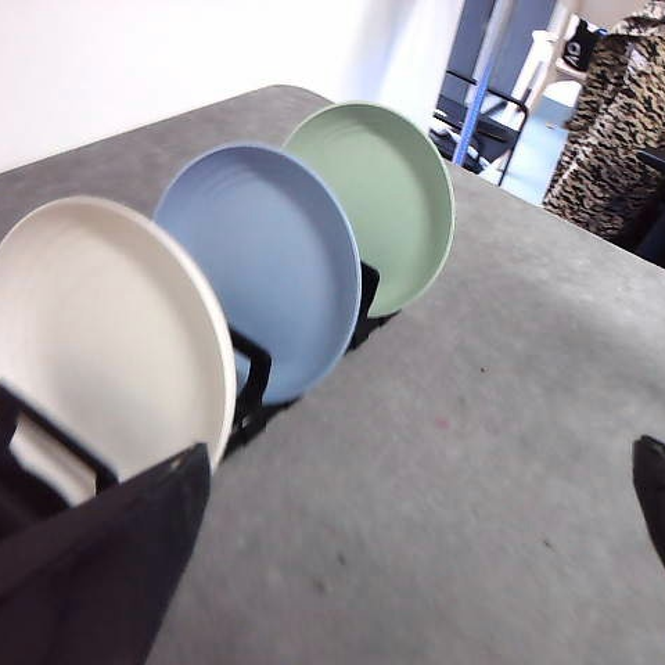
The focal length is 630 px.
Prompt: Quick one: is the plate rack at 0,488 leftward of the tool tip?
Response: yes

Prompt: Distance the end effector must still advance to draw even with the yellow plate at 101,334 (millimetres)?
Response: ~290 millimetres

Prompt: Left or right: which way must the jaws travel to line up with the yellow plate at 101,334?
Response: left

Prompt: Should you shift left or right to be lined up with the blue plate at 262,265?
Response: left

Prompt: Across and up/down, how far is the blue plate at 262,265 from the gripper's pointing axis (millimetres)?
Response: 130 millimetres left, 55 millimetres down

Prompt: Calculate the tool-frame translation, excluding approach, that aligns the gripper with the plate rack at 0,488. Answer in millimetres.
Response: 269 millimetres left, 162 millimetres down

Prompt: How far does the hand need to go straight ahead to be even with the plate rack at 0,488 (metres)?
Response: ~0.236 metres

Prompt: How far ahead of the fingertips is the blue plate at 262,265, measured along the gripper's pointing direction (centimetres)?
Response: ~38.8 centimetres

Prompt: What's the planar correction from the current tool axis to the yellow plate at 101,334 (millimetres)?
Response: 215 millimetres left, 77 millimetres down

